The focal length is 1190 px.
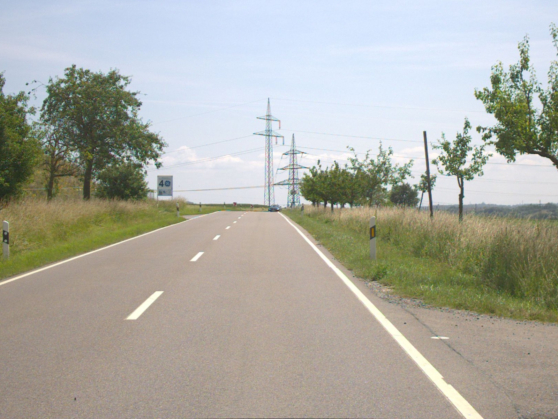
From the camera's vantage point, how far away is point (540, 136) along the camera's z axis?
816 inches

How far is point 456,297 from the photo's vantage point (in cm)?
1741

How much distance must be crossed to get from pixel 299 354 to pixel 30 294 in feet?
27.6

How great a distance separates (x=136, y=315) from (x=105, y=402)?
6046 millimetres

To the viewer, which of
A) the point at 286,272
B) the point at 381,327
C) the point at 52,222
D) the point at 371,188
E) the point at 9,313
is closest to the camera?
the point at 381,327

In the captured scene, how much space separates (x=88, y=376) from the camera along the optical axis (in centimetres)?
1009

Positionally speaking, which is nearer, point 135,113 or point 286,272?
point 286,272

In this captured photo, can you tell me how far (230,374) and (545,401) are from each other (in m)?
2.65

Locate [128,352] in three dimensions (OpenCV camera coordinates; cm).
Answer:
(-145, 136, 1148)

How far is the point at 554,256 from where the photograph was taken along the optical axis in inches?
697

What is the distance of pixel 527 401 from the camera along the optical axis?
8962 mm

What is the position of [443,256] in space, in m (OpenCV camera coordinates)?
(3.78, 1.07, 27.45)

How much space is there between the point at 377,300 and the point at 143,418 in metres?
9.28

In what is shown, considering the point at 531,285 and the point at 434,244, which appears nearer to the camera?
the point at 531,285

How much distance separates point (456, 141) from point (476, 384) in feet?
73.2

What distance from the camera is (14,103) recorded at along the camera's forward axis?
130 ft

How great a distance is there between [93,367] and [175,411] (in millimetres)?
2267

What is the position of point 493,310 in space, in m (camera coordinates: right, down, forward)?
(2.91, 1.36, 16.24)

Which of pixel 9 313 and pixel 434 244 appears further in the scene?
pixel 434 244

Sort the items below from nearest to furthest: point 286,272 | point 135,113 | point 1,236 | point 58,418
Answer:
point 58,418
point 286,272
point 1,236
point 135,113

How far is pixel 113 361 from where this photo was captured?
35.5 ft

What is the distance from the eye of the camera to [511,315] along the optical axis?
15900 mm

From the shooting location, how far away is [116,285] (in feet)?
65.2
